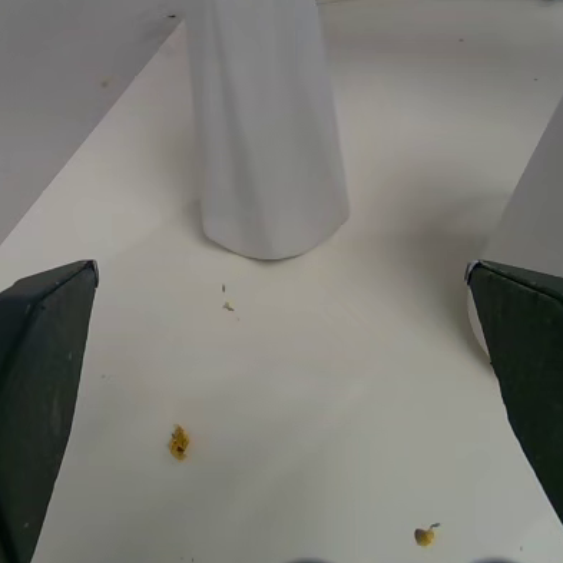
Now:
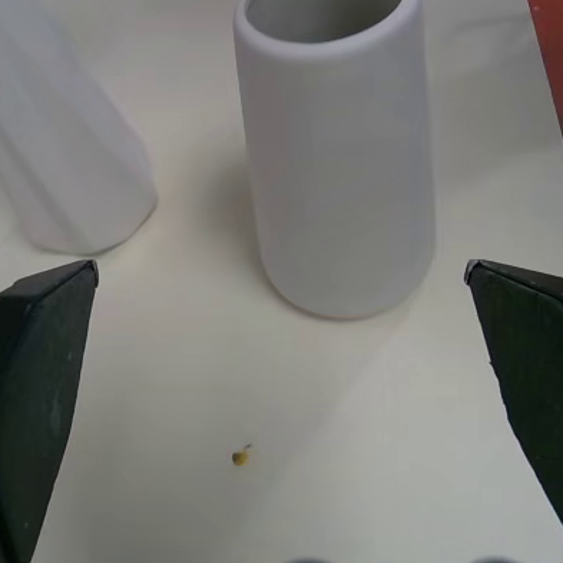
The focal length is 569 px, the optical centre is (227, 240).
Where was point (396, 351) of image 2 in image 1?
hidden
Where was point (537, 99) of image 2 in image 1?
out of view
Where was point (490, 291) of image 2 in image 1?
on the gripper
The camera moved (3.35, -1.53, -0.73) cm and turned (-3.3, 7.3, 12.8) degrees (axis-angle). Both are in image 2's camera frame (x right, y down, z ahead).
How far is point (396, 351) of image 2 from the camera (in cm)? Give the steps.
Same point in image 1: hidden, so can't triangulate
Depth by eye ≈ 24.1 cm
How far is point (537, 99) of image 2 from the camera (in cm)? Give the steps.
Same point in image 1: out of view, so can't triangulate
Depth by eye ≈ 30.7 cm
